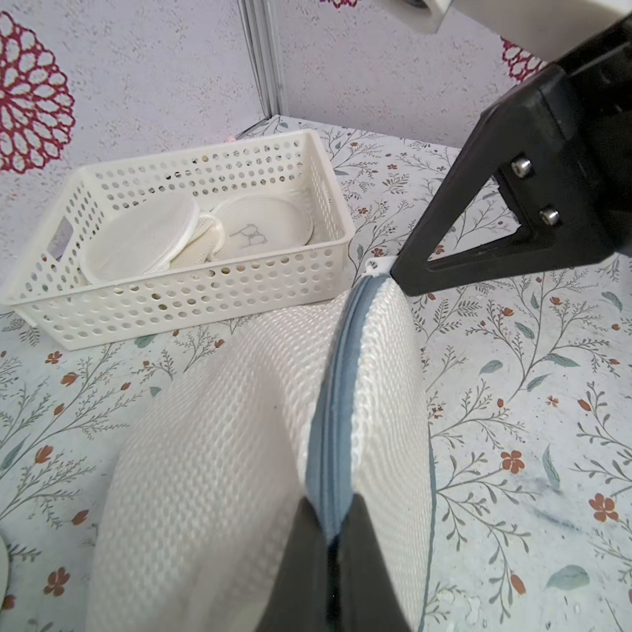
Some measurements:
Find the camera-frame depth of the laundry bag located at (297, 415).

0.105 m

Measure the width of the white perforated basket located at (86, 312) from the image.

0.336 m

